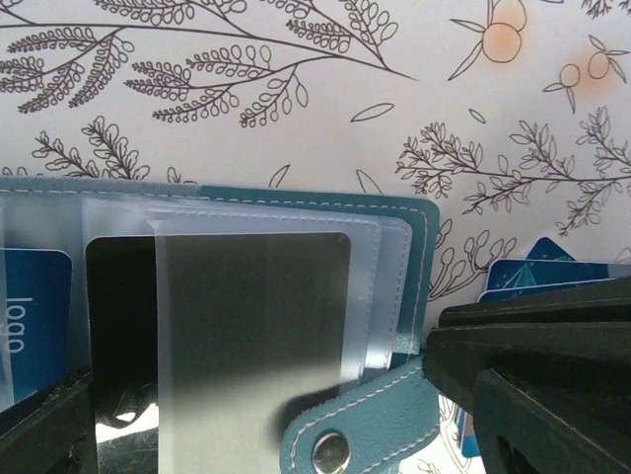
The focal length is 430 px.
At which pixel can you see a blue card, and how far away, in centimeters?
(35, 306), 7.9 centimeters

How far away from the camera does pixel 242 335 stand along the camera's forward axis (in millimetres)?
91

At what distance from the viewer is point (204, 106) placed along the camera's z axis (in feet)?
0.293

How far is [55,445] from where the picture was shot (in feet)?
0.231

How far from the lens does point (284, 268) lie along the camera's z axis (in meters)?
0.092

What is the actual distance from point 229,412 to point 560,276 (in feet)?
0.326

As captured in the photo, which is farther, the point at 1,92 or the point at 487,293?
the point at 487,293

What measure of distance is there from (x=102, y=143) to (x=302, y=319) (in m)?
0.057

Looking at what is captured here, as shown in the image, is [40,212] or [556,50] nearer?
[40,212]

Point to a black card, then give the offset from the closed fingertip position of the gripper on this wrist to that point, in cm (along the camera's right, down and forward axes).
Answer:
[121, 306], offset (-3.4, -2.0, -1.3)

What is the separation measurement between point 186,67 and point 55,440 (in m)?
0.074

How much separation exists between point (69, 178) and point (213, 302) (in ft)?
0.130

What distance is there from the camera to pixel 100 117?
0.275 feet

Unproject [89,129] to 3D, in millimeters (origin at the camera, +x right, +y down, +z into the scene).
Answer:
(-46, -22, 84)

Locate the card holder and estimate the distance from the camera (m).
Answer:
(419, 222), 0.106 m

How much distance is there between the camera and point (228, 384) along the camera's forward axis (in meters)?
0.093

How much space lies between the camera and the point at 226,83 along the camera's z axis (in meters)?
0.090

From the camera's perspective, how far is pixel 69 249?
8.0 cm

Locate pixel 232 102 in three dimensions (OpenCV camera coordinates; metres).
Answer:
(-0.018, -0.029, 0.091)

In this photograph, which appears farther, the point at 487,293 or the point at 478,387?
the point at 487,293
